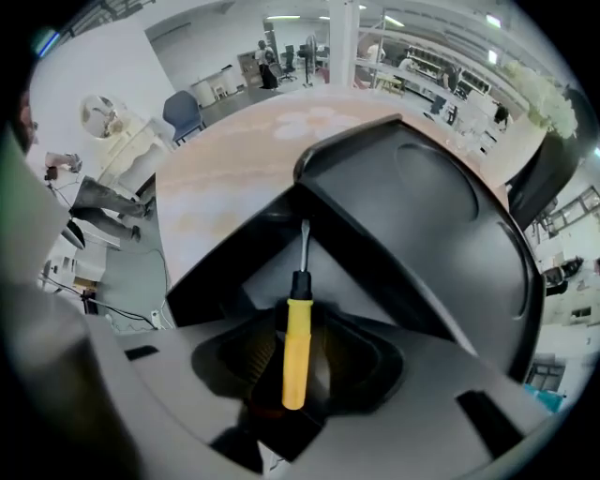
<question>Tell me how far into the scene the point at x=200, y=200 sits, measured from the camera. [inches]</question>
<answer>Maybe 7.5 in.</answer>
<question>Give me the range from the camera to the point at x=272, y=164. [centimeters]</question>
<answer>20.2 cm, roughly.</answer>
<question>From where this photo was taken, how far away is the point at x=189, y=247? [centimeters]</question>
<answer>The camera is 16.2 cm from the point at x=189, y=247.</answer>
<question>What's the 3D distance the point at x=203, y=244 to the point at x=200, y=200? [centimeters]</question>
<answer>roughly 8.2 cm</answer>
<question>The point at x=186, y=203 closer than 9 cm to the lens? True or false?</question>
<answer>False.</answer>
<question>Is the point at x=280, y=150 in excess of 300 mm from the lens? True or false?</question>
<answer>False.</answer>
